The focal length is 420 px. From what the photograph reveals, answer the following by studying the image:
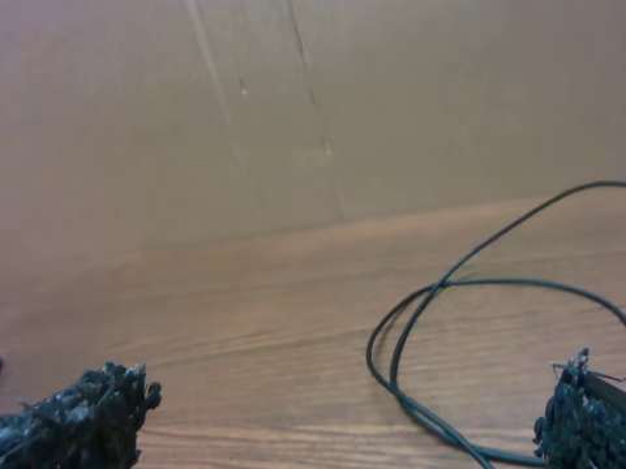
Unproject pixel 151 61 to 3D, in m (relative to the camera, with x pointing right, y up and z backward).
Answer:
(-0.231, 0.250, -0.631)

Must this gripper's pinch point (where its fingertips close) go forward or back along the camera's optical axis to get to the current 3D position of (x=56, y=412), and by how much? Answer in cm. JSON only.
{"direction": "back", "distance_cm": 2.3}

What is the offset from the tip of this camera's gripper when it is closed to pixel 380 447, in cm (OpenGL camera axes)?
(3.9, -11.5, -19.9)

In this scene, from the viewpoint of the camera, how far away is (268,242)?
0.672 meters

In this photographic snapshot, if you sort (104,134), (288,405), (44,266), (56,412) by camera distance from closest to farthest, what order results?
(56,412) < (288,405) < (104,134) < (44,266)

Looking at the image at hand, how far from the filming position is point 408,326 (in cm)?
39.8

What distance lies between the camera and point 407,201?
0.622 metres

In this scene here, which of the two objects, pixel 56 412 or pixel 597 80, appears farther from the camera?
pixel 597 80

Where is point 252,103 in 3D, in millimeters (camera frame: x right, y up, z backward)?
(-86, 189, -619)

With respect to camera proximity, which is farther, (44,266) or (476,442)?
(44,266)

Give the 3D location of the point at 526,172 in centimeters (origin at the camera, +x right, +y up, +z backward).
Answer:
(29.4, 8.5, -55.7)

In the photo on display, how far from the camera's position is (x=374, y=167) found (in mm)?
613

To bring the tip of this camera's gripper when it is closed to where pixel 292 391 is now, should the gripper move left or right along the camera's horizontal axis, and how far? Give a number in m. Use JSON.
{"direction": "left", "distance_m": 0.025}

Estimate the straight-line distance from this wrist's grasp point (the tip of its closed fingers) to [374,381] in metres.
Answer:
0.273

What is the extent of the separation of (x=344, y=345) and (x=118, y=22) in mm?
552

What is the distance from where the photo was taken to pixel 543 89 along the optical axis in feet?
1.660

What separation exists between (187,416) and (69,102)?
559mm

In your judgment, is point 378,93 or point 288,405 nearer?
point 288,405

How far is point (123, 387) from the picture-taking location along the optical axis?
0.293 feet

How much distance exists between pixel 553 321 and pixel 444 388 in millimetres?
119

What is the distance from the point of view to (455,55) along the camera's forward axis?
0.518 m

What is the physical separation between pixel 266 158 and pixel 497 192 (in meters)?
0.343

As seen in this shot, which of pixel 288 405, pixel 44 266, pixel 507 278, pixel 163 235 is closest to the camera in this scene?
pixel 288 405

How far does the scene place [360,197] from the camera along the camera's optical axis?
63.9cm

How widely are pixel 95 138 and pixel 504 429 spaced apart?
0.712 m

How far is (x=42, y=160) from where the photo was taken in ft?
2.511

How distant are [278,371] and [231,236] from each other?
37.5 centimetres
